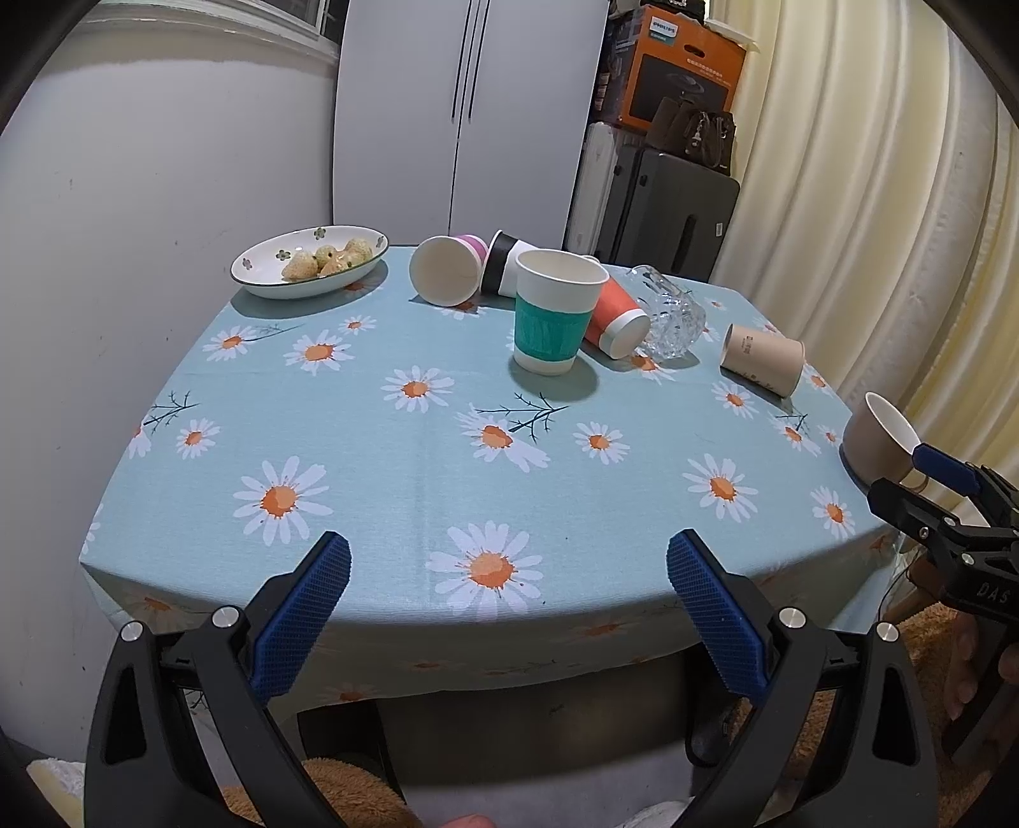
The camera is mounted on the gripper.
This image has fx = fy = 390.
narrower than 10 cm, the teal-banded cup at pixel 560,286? yes
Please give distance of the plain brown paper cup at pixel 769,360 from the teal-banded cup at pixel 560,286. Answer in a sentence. I'd say 25.6 cm.
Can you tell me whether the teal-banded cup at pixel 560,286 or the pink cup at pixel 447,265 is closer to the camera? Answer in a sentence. It looks like the teal-banded cup is nearer.
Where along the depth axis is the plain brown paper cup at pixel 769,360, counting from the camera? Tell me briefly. 35.3 cm from the camera.
